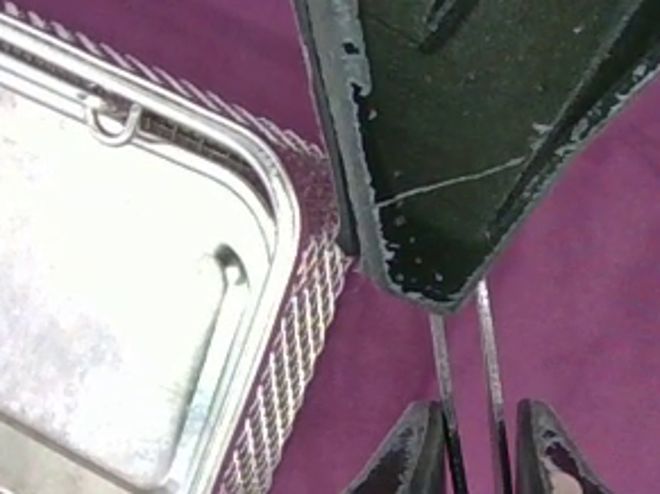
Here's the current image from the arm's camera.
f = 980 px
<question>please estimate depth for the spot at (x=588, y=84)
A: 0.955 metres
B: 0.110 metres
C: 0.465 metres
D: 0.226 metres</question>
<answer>B: 0.110 metres</answer>
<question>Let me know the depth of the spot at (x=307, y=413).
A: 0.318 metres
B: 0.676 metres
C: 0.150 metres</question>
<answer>A: 0.318 metres</answer>
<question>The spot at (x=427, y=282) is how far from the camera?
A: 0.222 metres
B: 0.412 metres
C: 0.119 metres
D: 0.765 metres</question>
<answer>C: 0.119 metres</answer>
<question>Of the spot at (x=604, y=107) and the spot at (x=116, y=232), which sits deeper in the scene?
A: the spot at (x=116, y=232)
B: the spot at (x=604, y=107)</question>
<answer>A: the spot at (x=116, y=232)</answer>
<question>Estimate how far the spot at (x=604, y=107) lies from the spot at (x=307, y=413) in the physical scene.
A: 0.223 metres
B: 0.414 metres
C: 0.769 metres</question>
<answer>A: 0.223 metres</answer>
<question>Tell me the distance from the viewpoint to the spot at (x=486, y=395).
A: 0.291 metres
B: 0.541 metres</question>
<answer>A: 0.291 metres</answer>
